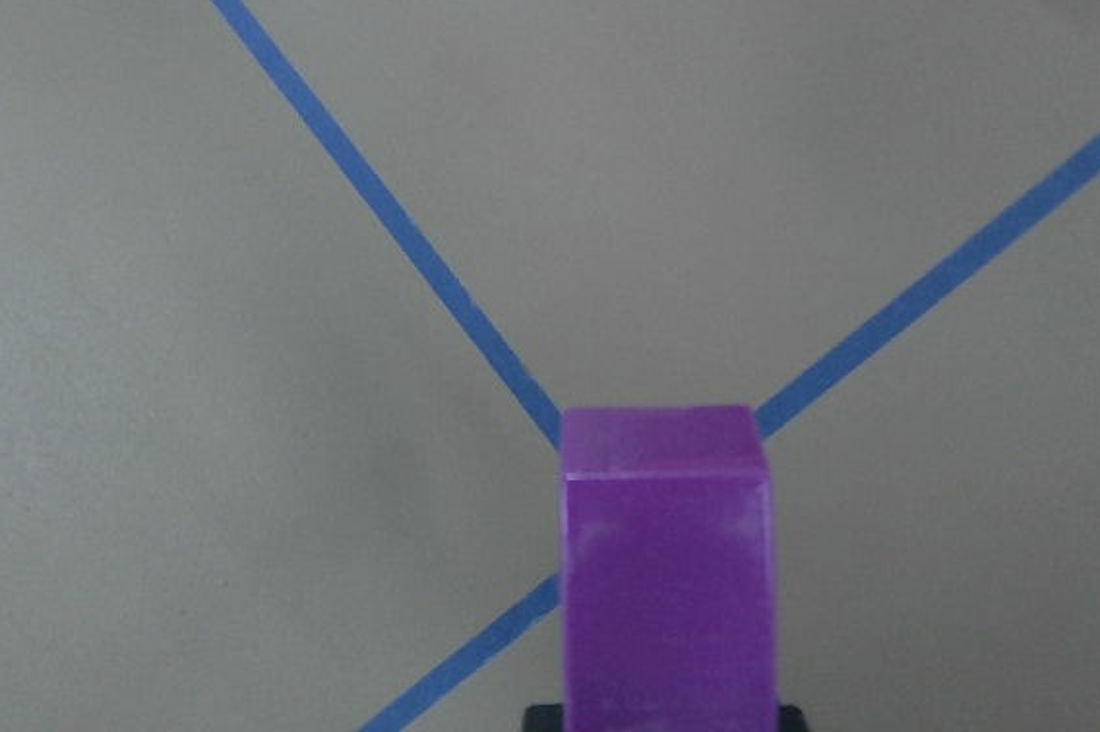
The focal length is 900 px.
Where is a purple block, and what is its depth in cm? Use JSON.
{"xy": [667, 488], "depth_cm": 12.0}
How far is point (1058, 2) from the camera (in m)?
0.303
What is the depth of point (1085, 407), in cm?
29.5
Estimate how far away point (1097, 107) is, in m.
0.299
